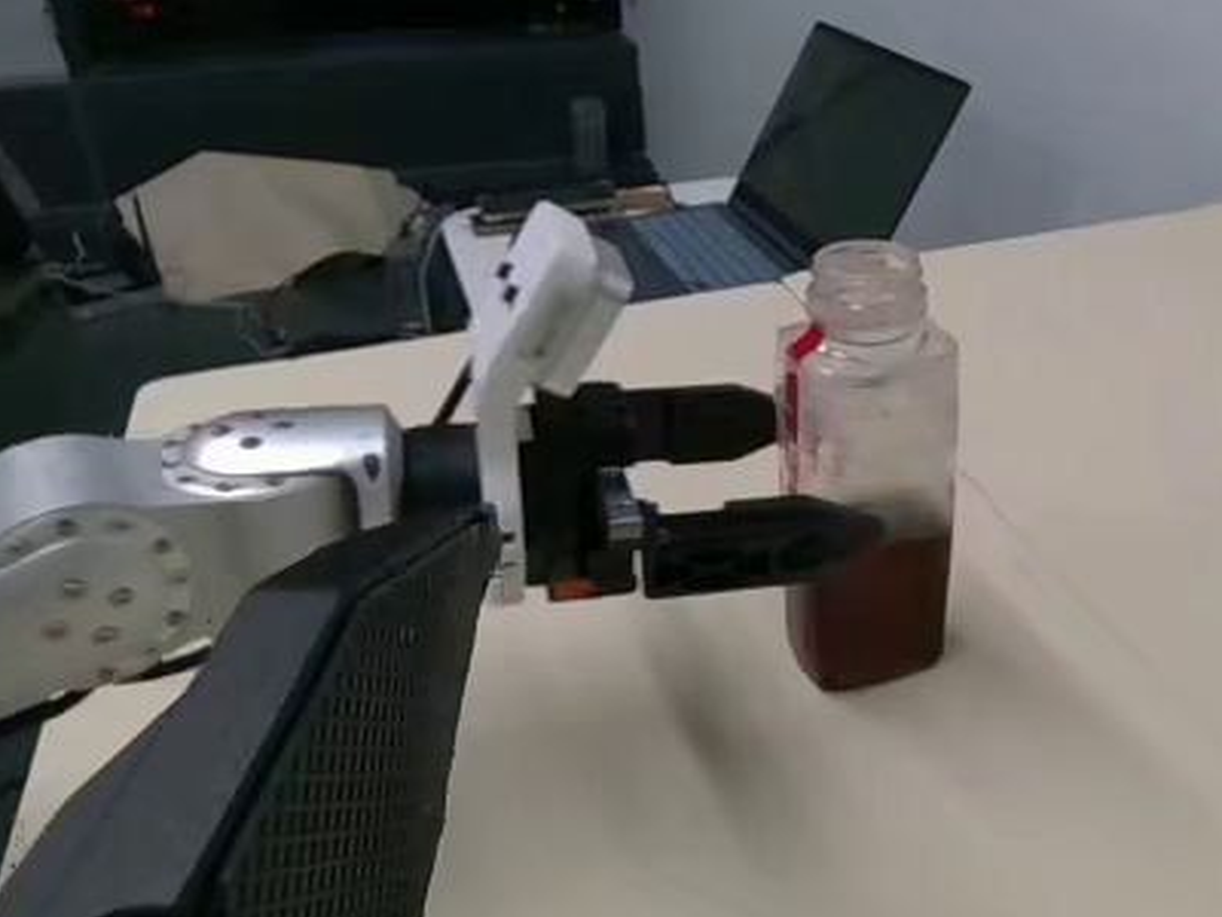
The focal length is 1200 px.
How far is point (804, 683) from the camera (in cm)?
41.9
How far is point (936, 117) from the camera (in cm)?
87.5
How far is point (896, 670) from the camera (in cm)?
41.6
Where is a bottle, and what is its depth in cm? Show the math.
Pixel: (869, 374)
Edge pixels: (783, 466), (954, 466)
Apparent size = 954 - 783 = 171 px
Physical size ≈ 5.3 cm
Distance from the camera = focal length × physical size / apparent size = 1200 × 5.3 / 171 = 37.2 cm
